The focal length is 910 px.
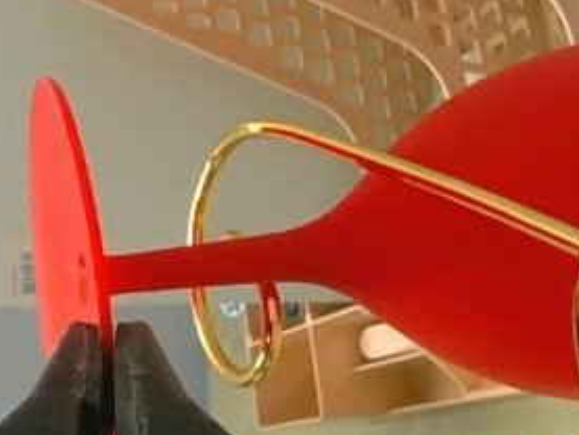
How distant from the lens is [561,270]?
174 millimetres

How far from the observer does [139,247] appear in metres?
0.550

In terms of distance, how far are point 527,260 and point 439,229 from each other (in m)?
0.016

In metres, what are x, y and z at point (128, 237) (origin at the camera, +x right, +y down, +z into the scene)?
(-0.098, 0.012, 0.545)

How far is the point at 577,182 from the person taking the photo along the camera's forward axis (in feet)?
0.570

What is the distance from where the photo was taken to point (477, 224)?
17.6 centimetres

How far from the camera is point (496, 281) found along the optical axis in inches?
6.96

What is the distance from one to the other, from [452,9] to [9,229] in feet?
0.922

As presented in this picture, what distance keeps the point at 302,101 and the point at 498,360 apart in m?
0.427

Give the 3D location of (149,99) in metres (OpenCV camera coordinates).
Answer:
(-0.089, -0.074, 0.567)

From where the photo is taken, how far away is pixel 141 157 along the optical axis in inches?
21.93

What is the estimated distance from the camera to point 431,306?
181 millimetres

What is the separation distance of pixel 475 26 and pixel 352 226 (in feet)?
1.256

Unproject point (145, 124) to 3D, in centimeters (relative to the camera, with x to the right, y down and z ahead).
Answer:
(-9.1, -5.8, 56.2)

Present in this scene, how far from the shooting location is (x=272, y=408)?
2.199 ft

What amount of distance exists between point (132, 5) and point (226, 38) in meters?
0.060

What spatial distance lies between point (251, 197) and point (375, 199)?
396 millimetres

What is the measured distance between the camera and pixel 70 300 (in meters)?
0.162
